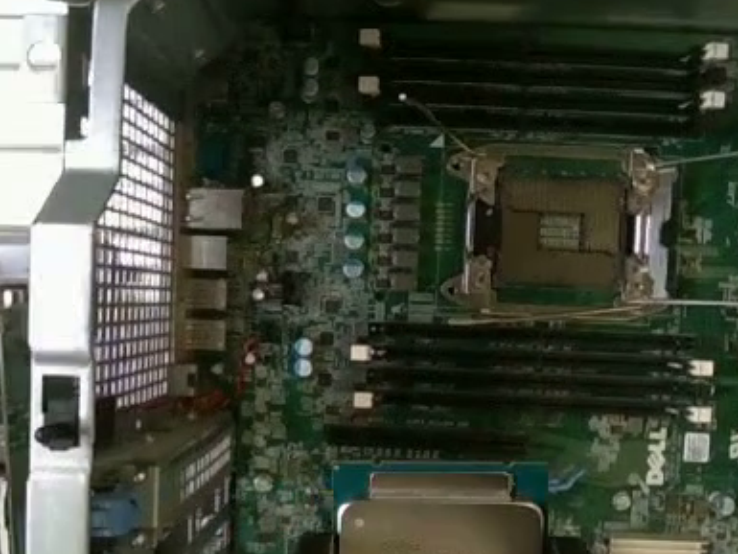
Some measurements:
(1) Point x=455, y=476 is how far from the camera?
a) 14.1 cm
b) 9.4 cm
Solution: a
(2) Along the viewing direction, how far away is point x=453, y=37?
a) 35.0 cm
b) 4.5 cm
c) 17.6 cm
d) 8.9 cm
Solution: a
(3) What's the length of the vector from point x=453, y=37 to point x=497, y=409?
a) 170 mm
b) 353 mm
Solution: a
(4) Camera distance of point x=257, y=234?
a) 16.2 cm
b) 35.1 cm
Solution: b
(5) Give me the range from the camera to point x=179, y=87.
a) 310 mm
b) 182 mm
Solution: a
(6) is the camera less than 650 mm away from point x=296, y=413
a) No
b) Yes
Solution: b
